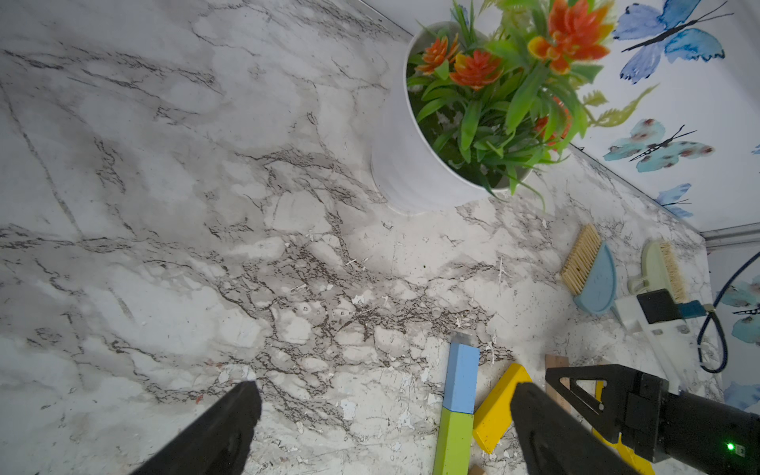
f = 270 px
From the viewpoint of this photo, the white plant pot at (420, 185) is twenty-one centimetres away.
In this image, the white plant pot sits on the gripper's right.
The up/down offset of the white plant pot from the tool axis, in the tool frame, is three centimetres up.
